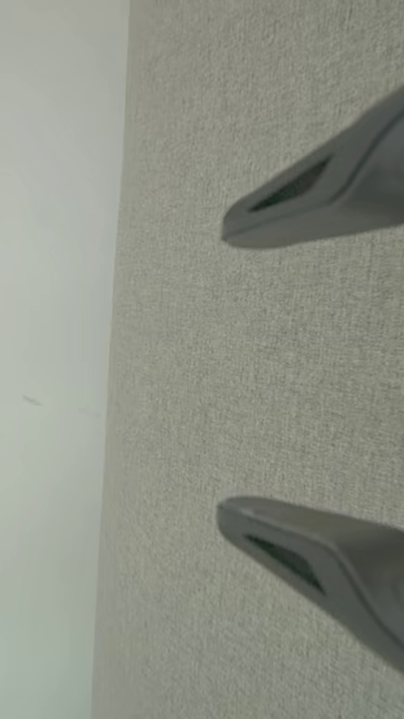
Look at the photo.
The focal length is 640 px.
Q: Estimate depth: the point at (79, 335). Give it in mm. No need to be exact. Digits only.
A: 621
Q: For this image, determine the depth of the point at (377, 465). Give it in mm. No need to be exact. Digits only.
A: 223
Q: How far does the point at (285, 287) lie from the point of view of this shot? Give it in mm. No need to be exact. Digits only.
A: 264
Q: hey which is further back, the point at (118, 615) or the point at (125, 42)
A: point at (125, 42)
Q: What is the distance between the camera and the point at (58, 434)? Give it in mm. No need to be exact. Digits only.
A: 620
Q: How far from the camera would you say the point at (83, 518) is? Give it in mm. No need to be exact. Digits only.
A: 647
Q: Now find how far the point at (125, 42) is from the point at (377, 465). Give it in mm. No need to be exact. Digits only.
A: 534
